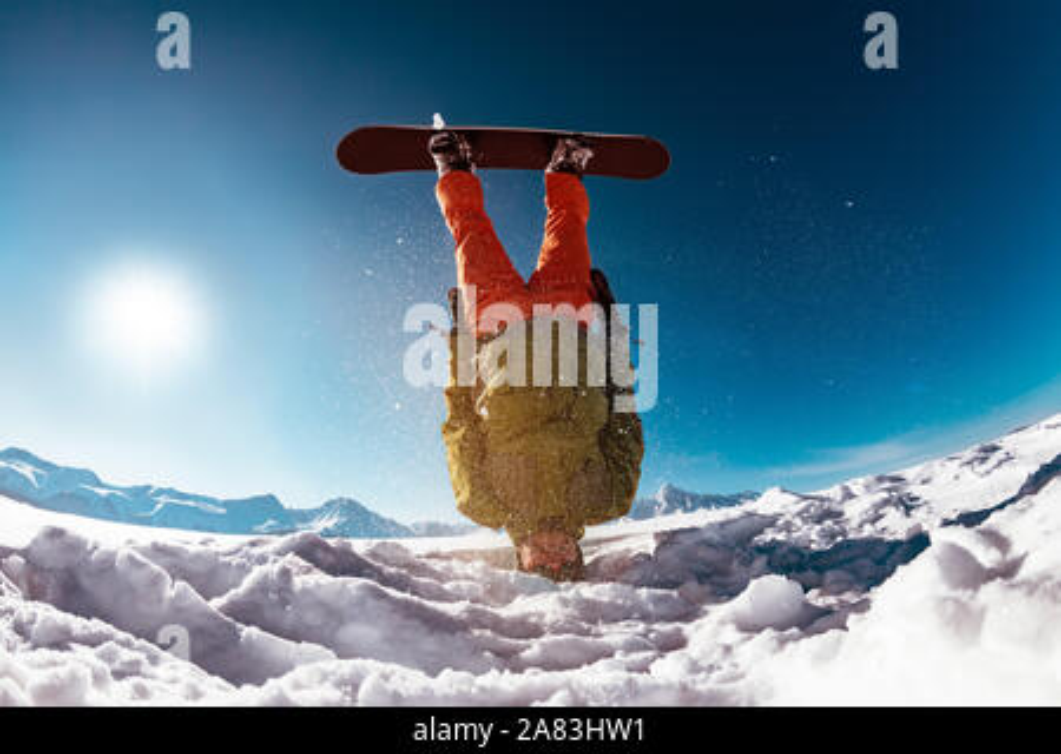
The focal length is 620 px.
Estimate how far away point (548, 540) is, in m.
1.970
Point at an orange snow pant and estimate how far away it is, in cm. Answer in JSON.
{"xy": [498, 265], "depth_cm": 237.1}
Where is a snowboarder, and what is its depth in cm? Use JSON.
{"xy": [529, 422], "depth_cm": 194.1}
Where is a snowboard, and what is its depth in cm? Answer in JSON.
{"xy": [498, 149], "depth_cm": 282.2}
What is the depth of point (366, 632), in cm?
125.0
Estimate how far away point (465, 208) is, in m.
2.463
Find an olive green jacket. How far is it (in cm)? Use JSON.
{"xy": [536, 441], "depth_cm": 192.9}
